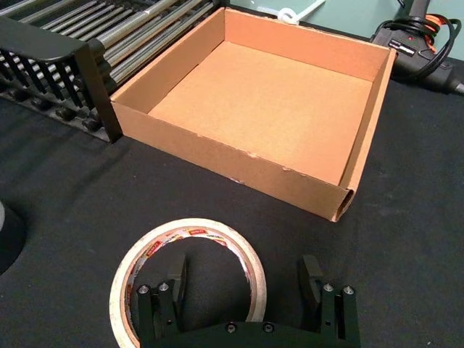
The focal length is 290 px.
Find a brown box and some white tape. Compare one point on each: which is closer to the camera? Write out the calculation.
Brown box: pixel (270, 103), depth: about 28.6 cm
White tape: pixel (177, 230), depth: about 19.5 cm
Compare the depths: 19.5 < 28.6
Closer: white tape
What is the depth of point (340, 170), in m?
0.234
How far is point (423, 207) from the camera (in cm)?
21.4
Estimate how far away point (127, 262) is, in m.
0.179
